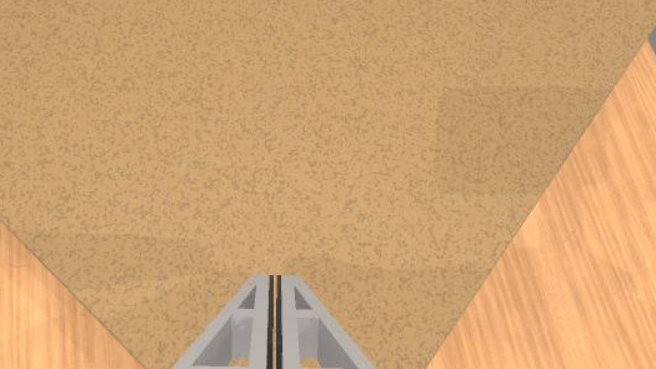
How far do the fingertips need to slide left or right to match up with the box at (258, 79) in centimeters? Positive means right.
-0.7
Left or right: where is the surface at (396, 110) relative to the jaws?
right
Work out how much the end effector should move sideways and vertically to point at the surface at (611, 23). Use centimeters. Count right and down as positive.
(14.0, -7.5)
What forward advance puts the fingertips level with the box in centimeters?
5.8
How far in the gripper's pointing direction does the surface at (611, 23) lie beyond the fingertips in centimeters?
8.6
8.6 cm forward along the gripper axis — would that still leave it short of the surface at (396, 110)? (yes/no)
no
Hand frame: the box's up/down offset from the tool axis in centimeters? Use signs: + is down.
-5.4
